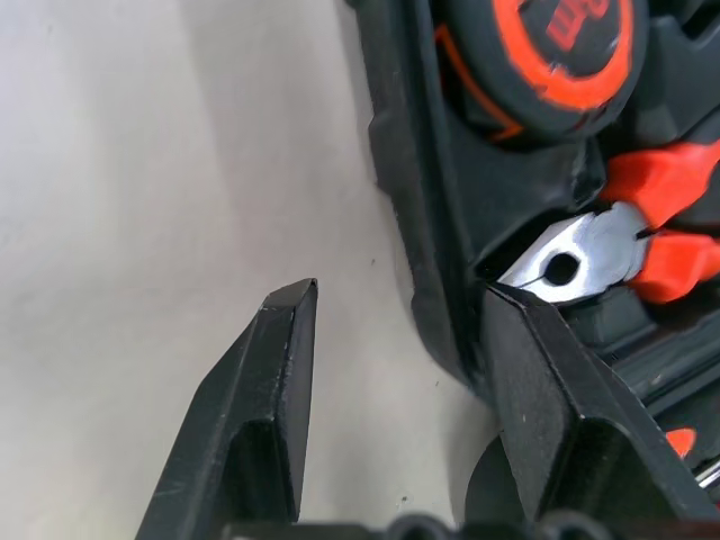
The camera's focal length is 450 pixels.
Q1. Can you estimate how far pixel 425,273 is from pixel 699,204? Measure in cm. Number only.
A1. 8.9

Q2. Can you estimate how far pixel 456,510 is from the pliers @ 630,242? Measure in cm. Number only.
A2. 9.0

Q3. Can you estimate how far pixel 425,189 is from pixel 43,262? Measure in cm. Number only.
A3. 7.9

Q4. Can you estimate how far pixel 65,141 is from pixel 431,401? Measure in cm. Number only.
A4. 10.4

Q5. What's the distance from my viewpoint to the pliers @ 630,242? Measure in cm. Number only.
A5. 11.9

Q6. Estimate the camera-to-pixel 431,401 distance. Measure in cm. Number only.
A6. 12.0

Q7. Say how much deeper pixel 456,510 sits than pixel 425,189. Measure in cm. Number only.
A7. 3.3

